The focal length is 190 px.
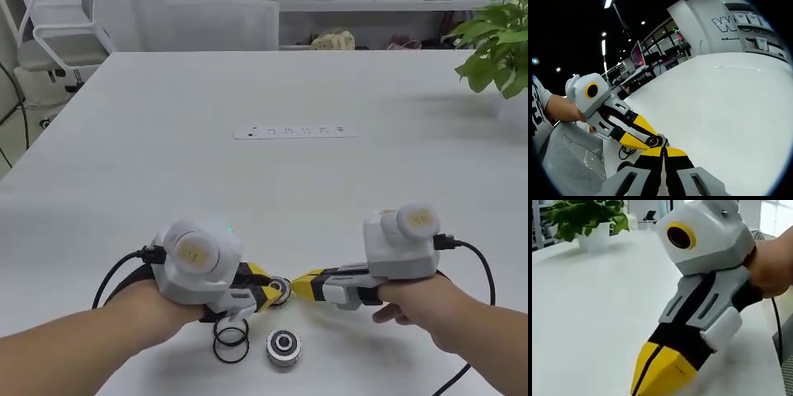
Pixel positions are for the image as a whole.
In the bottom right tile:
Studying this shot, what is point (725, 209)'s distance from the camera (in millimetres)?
140

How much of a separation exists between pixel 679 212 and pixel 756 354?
0.19 m

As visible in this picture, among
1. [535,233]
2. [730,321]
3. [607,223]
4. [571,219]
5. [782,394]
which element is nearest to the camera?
[730,321]

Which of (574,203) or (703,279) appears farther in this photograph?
(574,203)

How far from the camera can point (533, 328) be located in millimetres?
229

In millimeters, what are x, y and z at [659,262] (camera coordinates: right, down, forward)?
(-7, -113, 577)

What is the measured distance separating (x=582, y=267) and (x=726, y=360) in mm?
478

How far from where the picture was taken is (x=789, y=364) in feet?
0.69

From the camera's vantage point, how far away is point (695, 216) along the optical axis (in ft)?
0.45

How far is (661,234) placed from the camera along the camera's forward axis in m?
0.16

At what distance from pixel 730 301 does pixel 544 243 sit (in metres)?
2.69

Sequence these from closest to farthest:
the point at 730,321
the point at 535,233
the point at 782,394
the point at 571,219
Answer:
the point at 730,321, the point at 782,394, the point at 571,219, the point at 535,233

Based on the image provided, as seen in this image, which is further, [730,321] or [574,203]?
[574,203]

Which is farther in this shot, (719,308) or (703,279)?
(703,279)

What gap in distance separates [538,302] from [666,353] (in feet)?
1.01

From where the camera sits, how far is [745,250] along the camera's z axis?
0.14m

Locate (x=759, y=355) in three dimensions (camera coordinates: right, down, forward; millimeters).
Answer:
(130, 67, 212)

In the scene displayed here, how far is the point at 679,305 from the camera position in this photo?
0.17 m

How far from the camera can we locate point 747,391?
15.9cm

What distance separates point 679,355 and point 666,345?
0.79 inches

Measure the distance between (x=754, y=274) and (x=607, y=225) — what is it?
73.1cm

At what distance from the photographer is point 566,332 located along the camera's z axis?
22.7 centimetres

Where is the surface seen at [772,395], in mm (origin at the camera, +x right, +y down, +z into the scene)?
(122, 94, 153)
